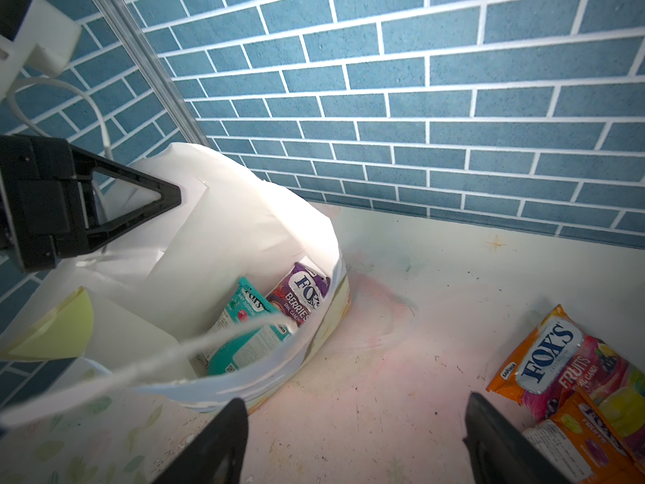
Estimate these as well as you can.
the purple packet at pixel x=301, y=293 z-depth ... 37.3 centimeters
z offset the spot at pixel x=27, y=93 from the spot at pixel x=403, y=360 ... 14.2 centimeters
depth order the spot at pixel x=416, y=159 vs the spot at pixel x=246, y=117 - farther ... The spot at pixel x=246, y=117
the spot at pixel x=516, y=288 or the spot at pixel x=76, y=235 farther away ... The spot at pixel x=516, y=288
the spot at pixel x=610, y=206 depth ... 35.3 centimeters
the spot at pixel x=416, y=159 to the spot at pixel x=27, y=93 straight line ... 63.6 centimeters
